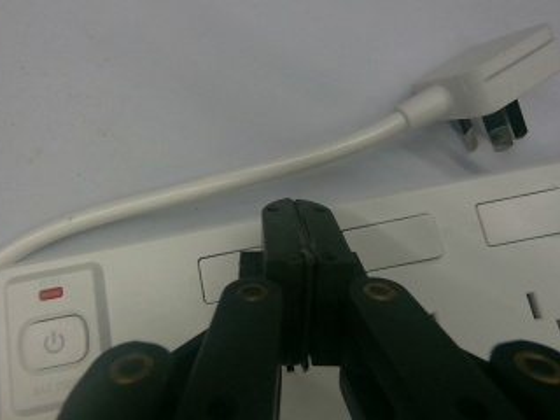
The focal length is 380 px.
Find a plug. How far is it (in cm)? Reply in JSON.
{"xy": [504, 65], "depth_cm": 11.4}
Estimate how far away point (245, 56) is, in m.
0.16
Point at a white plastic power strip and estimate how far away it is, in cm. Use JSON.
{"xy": [504, 247], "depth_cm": 11.4}
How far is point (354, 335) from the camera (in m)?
0.07
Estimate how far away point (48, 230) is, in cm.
13.4
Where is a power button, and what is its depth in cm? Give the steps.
Position in the image: (55, 336)
Edge pixels: (21, 349), (86, 336)
Span in pixels = sqrt((86 - 21)^2 + (349 - 336)^2) = 66 px
True span ≈ 1.9 cm
Distance from the camera = focal length * true span / span in pixels = 380 * 1.9 / 66 = 10.9 cm
